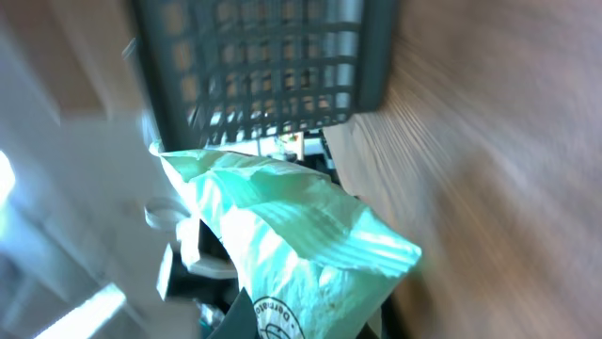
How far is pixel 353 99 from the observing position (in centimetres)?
39.2

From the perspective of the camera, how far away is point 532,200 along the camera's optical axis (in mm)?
179

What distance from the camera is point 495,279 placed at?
214mm

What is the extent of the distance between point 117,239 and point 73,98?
3.333 metres

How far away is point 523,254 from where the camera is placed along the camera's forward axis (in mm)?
189

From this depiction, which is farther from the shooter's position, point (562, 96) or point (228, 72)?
point (228, 72)

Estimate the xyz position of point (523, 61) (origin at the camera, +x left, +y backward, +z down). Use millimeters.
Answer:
(-134, -180, -63)

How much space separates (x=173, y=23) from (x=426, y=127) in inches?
10.36

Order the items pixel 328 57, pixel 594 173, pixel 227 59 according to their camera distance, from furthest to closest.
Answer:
pixel 328 57 > pixel 227 59 > pixel 594 173

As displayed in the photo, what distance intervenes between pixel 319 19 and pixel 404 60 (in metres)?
0.102

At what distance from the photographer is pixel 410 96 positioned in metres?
0.320

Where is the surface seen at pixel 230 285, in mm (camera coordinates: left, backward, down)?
(81, -364, 140)

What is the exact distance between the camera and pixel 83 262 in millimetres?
3486

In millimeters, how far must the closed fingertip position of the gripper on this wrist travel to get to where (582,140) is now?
158

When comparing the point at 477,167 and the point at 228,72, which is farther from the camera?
the point at 228,72

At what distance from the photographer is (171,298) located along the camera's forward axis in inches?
13.74

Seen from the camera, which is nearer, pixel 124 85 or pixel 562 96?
pixel 562 96

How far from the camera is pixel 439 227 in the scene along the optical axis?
0.281 meters

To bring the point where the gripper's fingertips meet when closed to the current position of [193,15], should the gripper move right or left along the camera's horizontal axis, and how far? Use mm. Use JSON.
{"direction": "left", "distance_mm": 101}

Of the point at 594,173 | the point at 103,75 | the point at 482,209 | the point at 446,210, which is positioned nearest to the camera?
the point at 594,173

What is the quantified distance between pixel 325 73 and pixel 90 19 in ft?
2.249

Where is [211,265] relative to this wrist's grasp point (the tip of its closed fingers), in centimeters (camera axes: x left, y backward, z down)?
(8.2, -19.2, 5.6)

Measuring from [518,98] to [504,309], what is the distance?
141 mm

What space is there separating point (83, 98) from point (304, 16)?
0.816 meters

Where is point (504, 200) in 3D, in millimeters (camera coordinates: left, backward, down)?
(-138, -202, 21)

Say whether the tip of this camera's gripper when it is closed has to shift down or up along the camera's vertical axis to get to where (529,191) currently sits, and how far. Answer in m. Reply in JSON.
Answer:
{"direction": "up", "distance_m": 0.021}

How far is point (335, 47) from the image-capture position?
34.7cm
